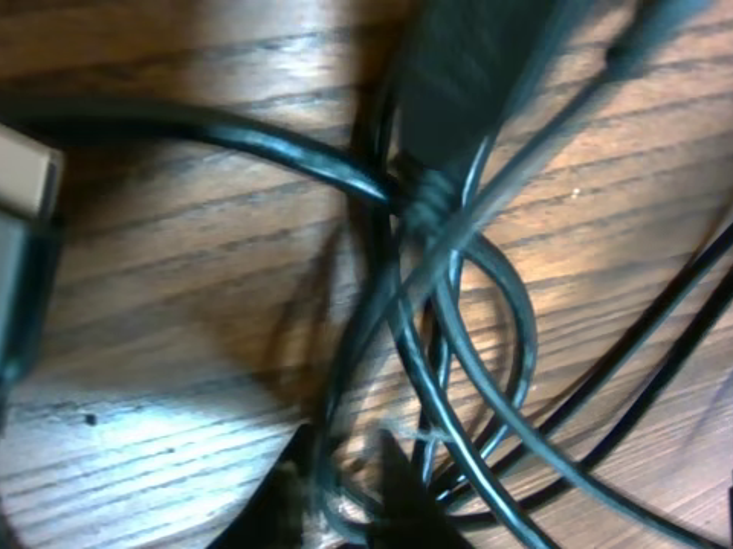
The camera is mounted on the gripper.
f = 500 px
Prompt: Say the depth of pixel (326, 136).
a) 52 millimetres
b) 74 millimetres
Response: b

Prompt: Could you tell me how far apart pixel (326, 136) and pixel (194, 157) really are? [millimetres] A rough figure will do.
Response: 19 millimetres.

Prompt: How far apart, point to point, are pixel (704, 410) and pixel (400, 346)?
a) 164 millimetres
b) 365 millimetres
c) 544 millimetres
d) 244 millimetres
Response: a

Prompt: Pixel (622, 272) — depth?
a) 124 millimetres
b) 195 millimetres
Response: a

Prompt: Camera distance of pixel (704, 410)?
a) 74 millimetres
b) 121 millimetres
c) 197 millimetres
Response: c

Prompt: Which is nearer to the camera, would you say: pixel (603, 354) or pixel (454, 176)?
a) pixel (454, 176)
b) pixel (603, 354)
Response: a

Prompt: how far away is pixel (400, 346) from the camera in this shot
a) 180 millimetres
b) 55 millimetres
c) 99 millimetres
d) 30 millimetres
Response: c

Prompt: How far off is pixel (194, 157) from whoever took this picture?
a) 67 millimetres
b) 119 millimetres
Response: a

